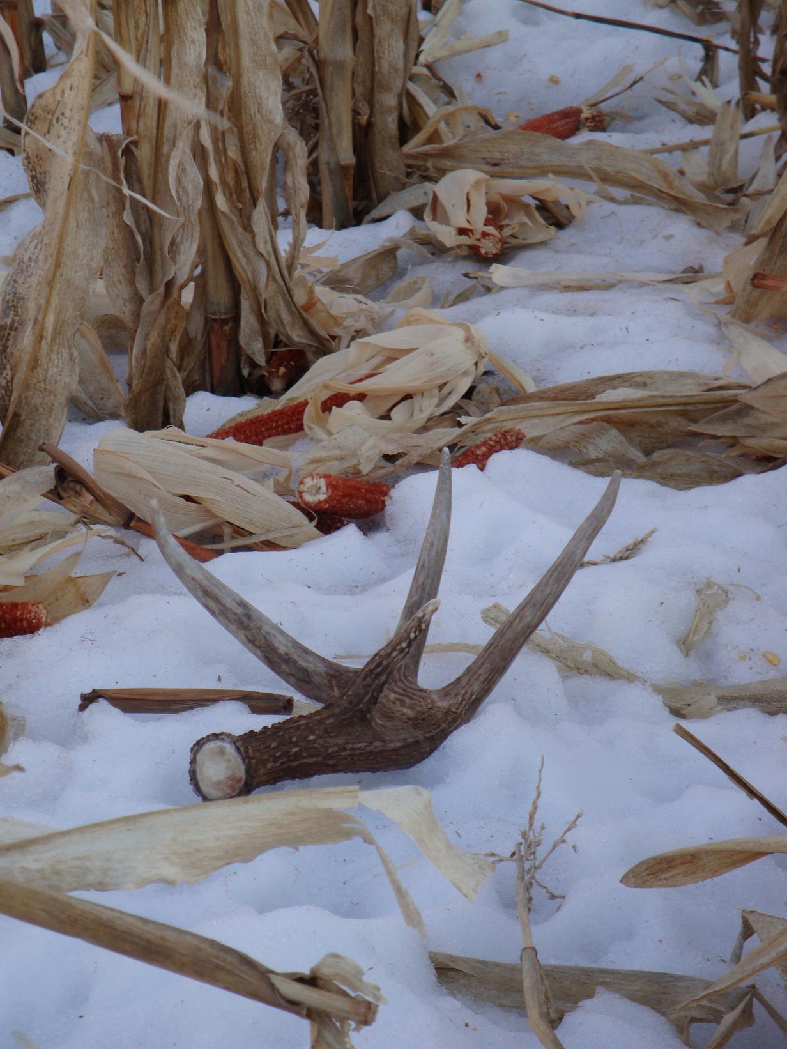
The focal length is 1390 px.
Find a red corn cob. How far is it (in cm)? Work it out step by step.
Pixel: (283, 418)
Opposite edges: (210, 436), (375, 374)
Apparent span = sqrt((375 - 210)**2 + (436 - 374)**2) = 176 px
Physical span ~ 14.1 cm
Depth = focal length * physical span / apparent span = 1390 * 14.1 / 176 = 111.4 cm
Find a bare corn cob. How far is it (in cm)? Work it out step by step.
Pixel: (342, 495)
Opposite edges: (298, 490), (385, 499)
Apparent span = sqrt((385 - 298)**2 + (499 - 490)**2) = 87 px
Physical span ~ 6.4 cm
Depth = focal length * physical span / apparent span = 1390 * 6.4 / 87 = 102.3 cm
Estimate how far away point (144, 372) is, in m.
1.083
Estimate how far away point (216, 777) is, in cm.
77.3
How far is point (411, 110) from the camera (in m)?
1.564
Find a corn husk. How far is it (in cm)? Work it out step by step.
Pixel: (571, 166)
Opposite edges: (411, 144), (738, 210)
Apparent span = sqrt((738 - 411)**2 + (210 - 144)**2) = 334 px
Physical span ~ 34.8 cm
Depth = focal length * physical span / apparent span = 1390 * 34.8 / 334 = 144.8 cm
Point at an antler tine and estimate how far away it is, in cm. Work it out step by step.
Pixel: (528, 614)
Opposite edges: (460, 706), (618, 473)
Apparent span = sqrt((618 - 460)**2 + (706 - 473)**2) = 282 px
Physical span ~ 16.1 cm
Depth = focal length * physical span / apparent span = 1390 * 16.1 / 282 = 79.4 cm
